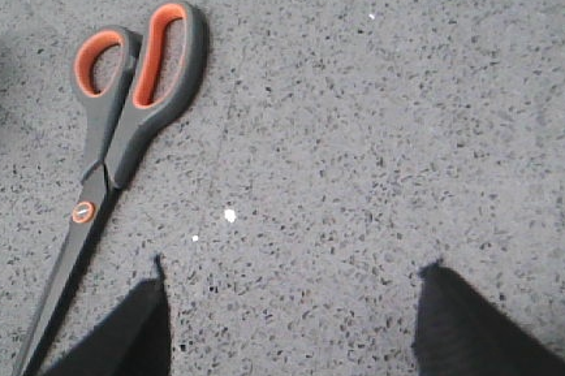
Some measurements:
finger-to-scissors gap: 211 millimetres.
